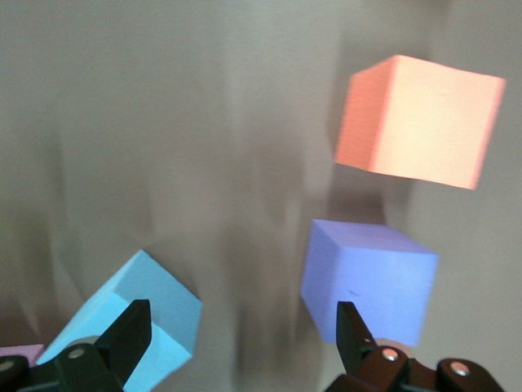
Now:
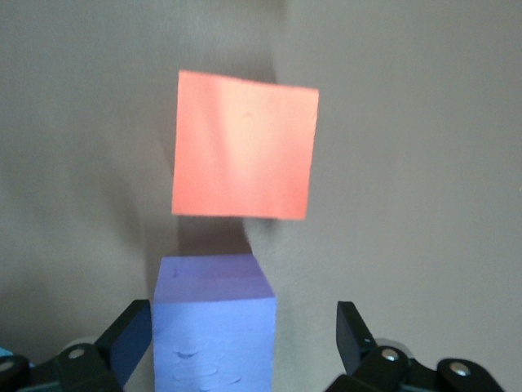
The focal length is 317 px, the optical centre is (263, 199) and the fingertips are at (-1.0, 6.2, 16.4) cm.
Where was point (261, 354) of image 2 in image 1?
[415, 303]
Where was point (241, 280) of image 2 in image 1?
[396, 242]
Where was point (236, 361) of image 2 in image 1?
[394, 306]
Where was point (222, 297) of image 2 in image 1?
[391, 248]
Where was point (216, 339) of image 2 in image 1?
[382, 284]
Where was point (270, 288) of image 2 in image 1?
[426, 249]
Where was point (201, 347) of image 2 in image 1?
[369, 289]
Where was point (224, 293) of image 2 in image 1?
[391, 246]
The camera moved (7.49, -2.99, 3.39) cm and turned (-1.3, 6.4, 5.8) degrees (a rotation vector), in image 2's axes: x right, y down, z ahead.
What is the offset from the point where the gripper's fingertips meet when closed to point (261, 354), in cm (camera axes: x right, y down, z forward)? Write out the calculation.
Match in image 1: (415, 303)
Lens distortion: small
Without the rotation = (415, 303) rotated by (1.3, -6.4, -5.8) degrees = (381, 277)
Shift in x = 381 − 261 = 120 px
Pixels from centre = 381 − 263 = 118 px
Depth = (focal length × move right − pixels from centre × move ahead) / shift = (317 × 7.49 − 118 × 3.39) / 120 = (2374.33 − 400.02) / 120 = 1974.31 / 120 = 16.5 cm
Right of the camera = (x − centre x) × depth / focal length = (261 − 263) × 16.5 / 317 = -0.1 cm
Down from the camera = (y − centre y) × depth / focal length = (354 − 199) × 16.5 / 317 = 8.1 cm
Offset = (right, down, depth) − fingertips = (-0.1, 8.1, 16.5) − (-1.0, 6.2, 16.4) = (0.9, 1.9, 0.1) cm
Between the fingers? no
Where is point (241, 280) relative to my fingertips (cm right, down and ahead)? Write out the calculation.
Match in image 1: (396, 242)
Lens distortion: small
Without the rotation = (396, 242) rotated by (1.3, -6.4, -5.8) degrees = (359, 222)
Shift in x = 359 − 241 = 118 px
Pixels from centre = 359 − 263 = 96 px
Depth = (focal length × move right − pixels from centre × move ahead) / shift = (317 × 7.49 − 96 × 3.39) / 118 = (2374.33 − 325.44) / 118 = 2048.89 / 118 = 17.4 cm
Right of the camera = (x − centre x) × depth / focal length = (241 − 263) × 17.4 / 317 = -1.2 cm
Down from the camera = (y − centre y) × depth / focal length = (280 − 199) × 17.4 / 317 = 4.4 cm
Offset = (right, down, depth) − fingertips = (-1.2, 4.4, 17.4) − (-1.0, 6.2, 16.4) = (-0.2, -1.8, 1.0) cm
Between the fingers? maybe
